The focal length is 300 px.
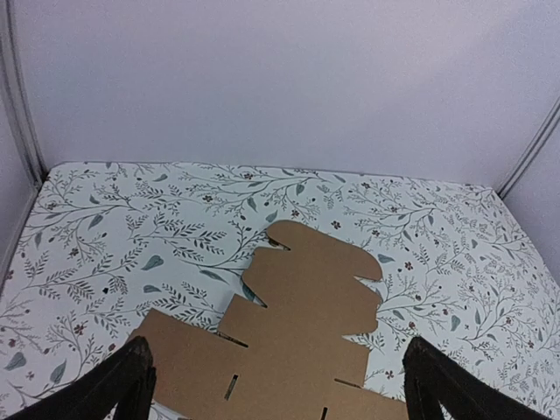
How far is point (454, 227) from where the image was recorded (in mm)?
559

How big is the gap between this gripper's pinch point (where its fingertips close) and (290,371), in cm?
24.3

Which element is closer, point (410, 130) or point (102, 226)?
point (102, 226)

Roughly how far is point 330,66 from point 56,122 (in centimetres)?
46.3

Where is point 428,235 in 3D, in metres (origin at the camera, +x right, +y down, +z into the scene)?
(0.289, 0.058, 0.522)

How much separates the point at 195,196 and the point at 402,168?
44.3 cm

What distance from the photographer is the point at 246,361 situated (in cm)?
29.3

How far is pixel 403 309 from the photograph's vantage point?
39.5 centimetres

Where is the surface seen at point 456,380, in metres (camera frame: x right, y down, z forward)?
(0.049, 0.048, 0.062)

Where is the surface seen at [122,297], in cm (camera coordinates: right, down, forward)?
(-18.9, 11.3, 31.9)

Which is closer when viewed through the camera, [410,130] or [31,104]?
[31,104]

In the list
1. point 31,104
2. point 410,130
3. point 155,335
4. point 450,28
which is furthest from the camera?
point 410,130

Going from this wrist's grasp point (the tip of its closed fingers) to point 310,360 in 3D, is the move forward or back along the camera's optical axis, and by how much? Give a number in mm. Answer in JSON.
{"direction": "forward", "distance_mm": 221}

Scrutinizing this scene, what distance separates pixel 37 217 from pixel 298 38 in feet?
1.579

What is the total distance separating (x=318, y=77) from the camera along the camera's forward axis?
44.0cm

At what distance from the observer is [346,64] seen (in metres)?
0.430

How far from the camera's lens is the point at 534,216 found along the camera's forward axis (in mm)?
647

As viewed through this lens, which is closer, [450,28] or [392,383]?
[392,383]

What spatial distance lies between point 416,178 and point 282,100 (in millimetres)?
392

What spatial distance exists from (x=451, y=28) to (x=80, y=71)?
1.986 ft

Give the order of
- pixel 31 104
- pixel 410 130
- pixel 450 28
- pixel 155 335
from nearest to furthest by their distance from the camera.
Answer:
1. pixel 155 335
2. pixel 31 104
3. pixel 450 28
4. pixel 410 130

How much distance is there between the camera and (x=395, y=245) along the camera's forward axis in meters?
0.485

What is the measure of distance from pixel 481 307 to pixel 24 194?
0.827 meters

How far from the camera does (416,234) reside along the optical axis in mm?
515

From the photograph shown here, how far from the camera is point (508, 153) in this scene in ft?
2.142

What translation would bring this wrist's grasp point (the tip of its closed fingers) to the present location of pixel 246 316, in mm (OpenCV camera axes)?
(-38, 78, 242)

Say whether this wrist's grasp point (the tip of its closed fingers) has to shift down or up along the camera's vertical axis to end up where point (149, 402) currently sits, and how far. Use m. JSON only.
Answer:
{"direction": "down", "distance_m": 0.019}
